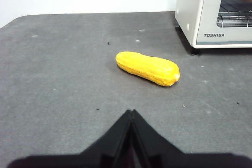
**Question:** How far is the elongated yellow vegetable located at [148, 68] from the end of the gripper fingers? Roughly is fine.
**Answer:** about 22 centimetres

